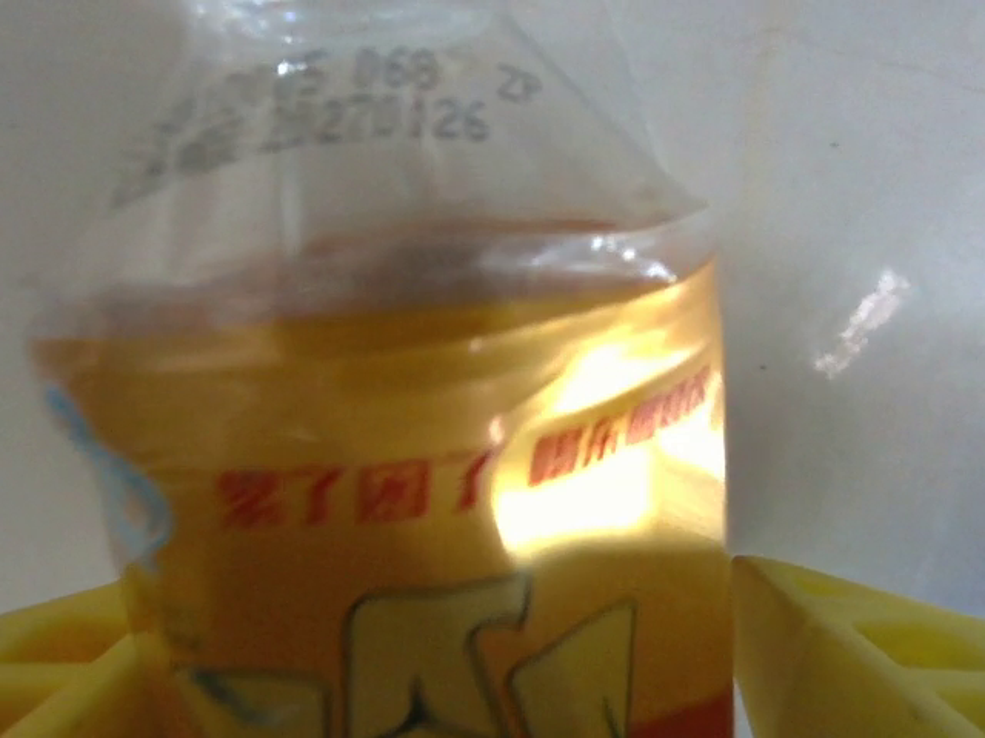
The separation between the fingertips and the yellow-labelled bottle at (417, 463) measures 5 cm.
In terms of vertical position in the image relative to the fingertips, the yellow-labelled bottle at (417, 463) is further up.
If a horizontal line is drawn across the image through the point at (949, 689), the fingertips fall above it.
